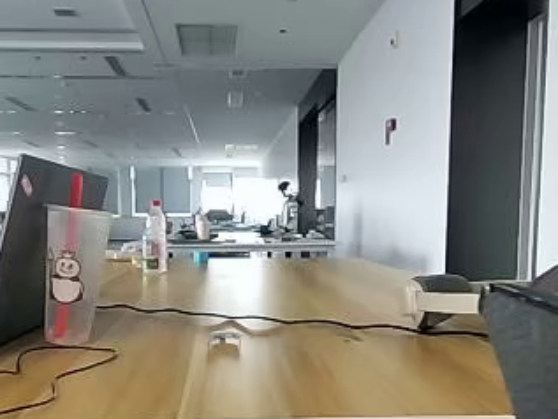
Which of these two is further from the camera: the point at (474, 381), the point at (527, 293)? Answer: The point at (474, 381)
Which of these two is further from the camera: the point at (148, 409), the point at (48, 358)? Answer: The point at (48, 358)
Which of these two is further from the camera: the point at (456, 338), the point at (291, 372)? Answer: The point at (456, 338)
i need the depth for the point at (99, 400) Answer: Approx. 45 centimetres
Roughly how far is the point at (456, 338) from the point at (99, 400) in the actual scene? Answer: Approx. 45 centimetres
